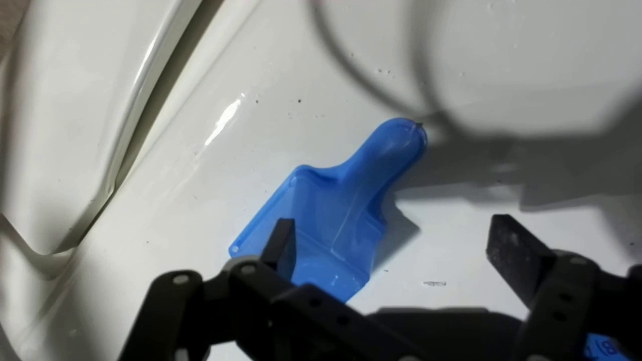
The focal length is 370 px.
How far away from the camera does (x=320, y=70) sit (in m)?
0.17

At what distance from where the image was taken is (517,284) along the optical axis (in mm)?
137

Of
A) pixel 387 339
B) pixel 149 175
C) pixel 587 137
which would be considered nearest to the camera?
pixel 387 339

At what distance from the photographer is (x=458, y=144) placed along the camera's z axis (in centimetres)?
17.9

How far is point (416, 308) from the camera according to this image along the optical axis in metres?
0.23

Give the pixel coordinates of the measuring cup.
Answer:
[341,216]

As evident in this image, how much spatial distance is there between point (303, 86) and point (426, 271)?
12.8cm

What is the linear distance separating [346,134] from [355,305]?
116 millimetres

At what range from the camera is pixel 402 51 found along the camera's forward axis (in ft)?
0.53

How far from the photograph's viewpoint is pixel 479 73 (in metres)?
0.16

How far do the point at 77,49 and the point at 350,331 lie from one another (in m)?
0.23

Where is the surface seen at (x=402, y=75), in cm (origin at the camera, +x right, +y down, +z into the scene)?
(3.6, -4.8, 16.6)

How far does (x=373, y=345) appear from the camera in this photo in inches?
2.92

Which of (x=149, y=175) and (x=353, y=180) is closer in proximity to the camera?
(x=353, y=180)

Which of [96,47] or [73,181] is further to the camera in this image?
[73,181]

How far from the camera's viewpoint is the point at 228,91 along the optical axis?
0.579 feet

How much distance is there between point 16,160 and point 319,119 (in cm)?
22.4

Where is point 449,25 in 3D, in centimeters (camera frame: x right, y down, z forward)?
(5.3, -6.6, 15.5)
